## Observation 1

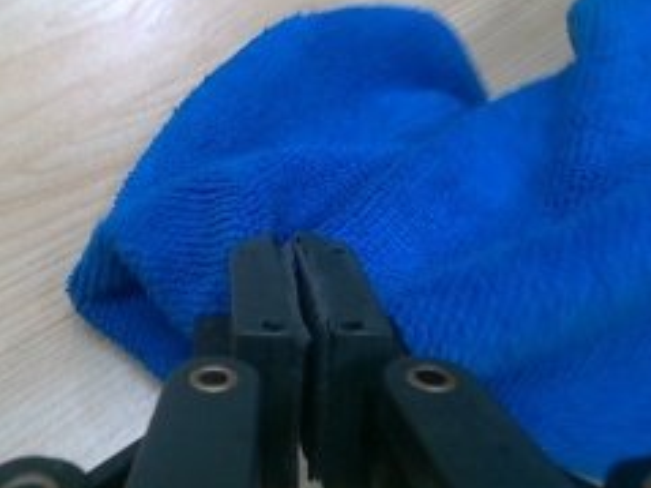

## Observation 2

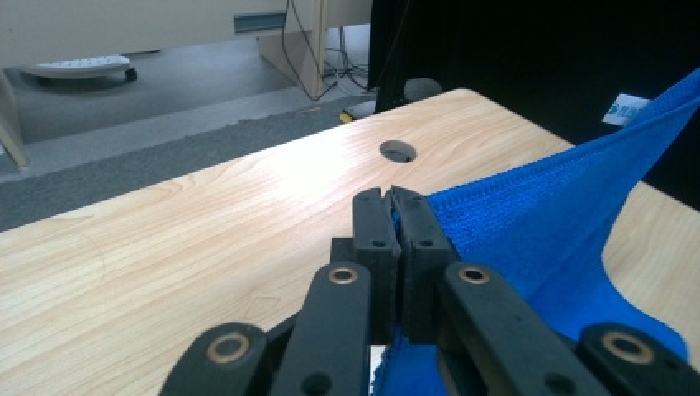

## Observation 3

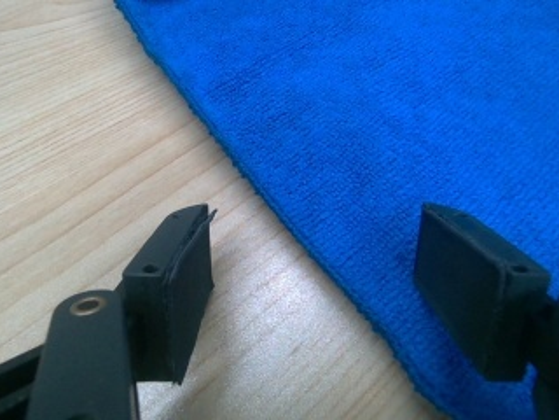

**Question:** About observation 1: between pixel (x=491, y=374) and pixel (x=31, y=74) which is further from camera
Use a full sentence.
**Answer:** Ranking pixel (x=491, y=374) and pixel (x=31, y=74) by depth, the farther comes out as pixel (x=31, y=74).

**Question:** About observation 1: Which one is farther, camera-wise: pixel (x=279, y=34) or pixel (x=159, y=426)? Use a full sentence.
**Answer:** As for pixel (x=279, y=34) and pixel (x=159, y=426), the farther away is pixel (x=279, y=34).

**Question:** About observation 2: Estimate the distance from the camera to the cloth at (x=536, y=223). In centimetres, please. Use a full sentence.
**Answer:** The distance between the lens and the cloth at (x=536, y=223) is 16.8cm.

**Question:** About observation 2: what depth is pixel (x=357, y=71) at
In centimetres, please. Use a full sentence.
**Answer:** The range from the camera to pixel (x=357, y=71) is 195.3cm.

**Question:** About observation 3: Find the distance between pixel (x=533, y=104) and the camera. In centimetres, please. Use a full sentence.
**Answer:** The estimated depth of pixel (x=533, y=104) from the camera is 13.0cm.

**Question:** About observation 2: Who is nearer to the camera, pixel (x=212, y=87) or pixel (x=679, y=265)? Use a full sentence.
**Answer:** Comparing pixel (x=212, y=87) with pixel (x=679, y=265), the nearer to the camera is pixel (x=679, y=265).

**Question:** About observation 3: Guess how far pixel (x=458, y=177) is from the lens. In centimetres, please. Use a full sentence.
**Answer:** The range from the camera to pixel (x=458, y=177) is 10.8cm.

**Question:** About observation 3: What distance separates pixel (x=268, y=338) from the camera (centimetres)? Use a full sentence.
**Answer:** From the lens, pixel (x=268, y=338) is about 10.2cm away.

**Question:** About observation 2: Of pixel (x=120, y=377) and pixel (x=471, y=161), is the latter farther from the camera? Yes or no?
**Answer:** Yes

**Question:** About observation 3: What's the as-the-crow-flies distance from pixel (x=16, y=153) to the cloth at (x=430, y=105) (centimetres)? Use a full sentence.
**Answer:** Going straight from pixel (x=16, y=153) to the cloth at (x=430, y=105) covers 14.5cm.

